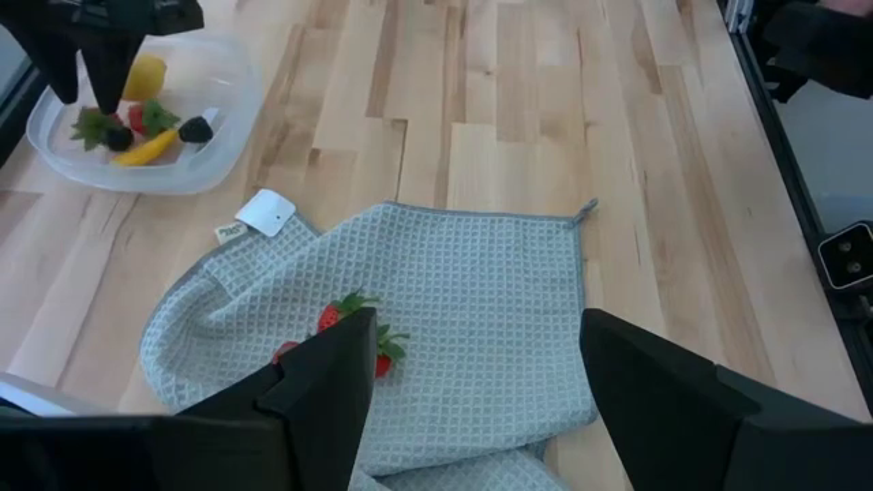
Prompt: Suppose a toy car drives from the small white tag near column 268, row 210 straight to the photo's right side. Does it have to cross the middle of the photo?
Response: yes

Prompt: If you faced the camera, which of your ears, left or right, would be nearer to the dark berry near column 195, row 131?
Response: right

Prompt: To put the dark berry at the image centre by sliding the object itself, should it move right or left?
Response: right

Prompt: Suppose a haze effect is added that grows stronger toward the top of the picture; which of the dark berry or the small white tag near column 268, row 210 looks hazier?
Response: the dark berry

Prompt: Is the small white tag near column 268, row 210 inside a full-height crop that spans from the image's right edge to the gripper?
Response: no

